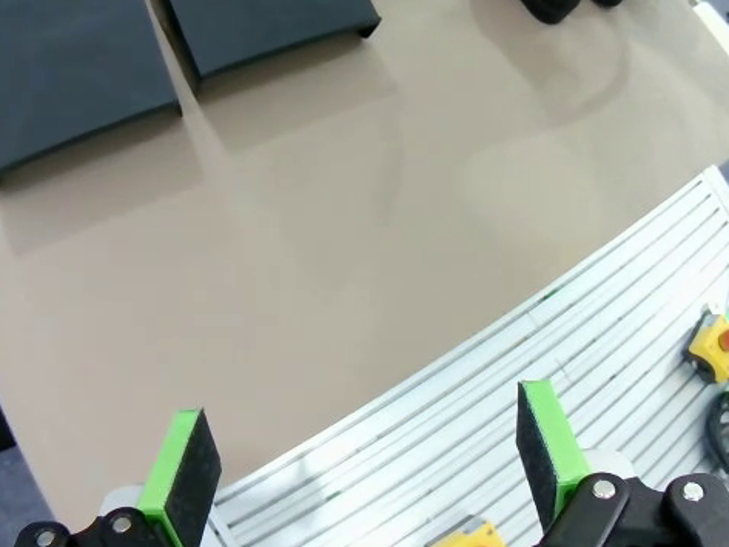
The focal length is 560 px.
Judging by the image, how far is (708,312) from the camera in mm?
792

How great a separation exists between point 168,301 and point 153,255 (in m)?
0.050

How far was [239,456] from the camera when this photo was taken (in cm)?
48.6

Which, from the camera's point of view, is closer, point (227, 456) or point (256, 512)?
point (227, 456)

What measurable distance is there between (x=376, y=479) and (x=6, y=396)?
423 millimetres

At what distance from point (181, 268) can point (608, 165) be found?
1.739 feet

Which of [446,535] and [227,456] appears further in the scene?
[446,535]

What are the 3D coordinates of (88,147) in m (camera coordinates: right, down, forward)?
(-0.295, -0.133, 0.538)

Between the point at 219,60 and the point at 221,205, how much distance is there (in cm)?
14.8

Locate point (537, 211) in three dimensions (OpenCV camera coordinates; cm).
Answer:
(20.0, -7.0, 62.4)

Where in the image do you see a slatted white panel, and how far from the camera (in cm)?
(601, 379), 73.4 cm

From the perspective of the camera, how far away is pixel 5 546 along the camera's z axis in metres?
1.150

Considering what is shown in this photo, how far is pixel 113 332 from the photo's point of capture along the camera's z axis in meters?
0.494

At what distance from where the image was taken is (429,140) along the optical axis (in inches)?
24.47

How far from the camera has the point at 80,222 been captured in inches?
20.29

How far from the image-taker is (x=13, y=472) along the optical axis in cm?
121.5

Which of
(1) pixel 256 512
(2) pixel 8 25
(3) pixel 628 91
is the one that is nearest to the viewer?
(2) pixel 8 25

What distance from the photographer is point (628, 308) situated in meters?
0.773
